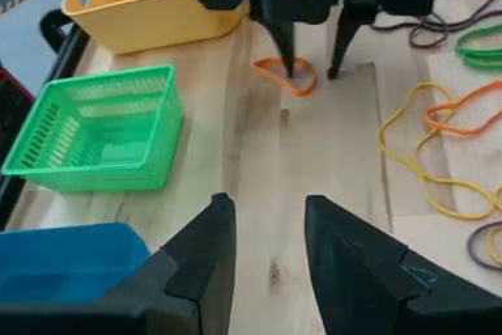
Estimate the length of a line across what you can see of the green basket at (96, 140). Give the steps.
Physical size ~ 15.5 cm
Opposite edges: (20, 132), (179, 126)
Size in pixels = sqrt((179 - 20)**2 + (132 - 126)**2) = 159 px
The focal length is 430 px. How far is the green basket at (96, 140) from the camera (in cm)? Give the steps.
Distance = focal length * physical size / size in pixels = 430 * 15.5 / 159 = 41.9 cm
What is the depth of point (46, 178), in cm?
37.6
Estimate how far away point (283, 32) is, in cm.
37.5
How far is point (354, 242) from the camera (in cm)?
7.7
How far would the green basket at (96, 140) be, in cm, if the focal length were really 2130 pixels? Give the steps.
Distance = focal length * physical size / size in pixels = 2130 * 15.5 / 159 = 207.6 cm
